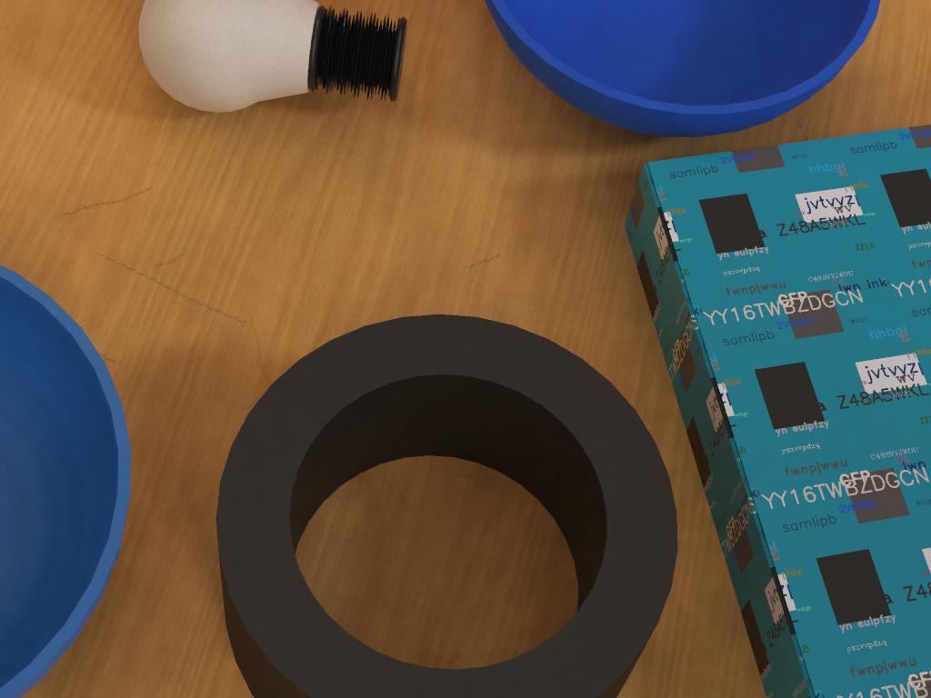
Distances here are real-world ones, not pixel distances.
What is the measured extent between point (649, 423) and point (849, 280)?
0.067 meters

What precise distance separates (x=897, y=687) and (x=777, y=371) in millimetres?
88

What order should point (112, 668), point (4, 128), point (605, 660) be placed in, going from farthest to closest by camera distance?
1. point (4, 128)
2. point (112, 668)
3. point (605, 660)

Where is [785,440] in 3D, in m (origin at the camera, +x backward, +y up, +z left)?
(-0.450, -0.024, -0.083)

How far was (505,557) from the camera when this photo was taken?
463 mm

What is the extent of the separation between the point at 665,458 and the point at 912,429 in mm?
68

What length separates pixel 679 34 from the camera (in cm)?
54.8

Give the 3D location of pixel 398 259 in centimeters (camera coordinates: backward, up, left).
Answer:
(-50.4, 2.6, 1.9)

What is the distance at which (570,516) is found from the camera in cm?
45.6

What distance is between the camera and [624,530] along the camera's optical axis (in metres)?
0.417

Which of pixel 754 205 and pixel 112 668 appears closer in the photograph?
pixel 112 668

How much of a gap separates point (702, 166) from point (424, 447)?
11.1 cm

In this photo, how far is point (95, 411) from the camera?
17.24 inches

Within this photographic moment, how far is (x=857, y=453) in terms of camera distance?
44.9 cm

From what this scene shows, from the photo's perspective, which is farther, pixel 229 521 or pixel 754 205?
pixel 754 205

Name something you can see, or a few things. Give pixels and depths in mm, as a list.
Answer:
- bulb [265, 51]: 493 mm

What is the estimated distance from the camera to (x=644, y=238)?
1.635 feet

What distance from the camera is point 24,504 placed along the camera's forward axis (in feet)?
1.483
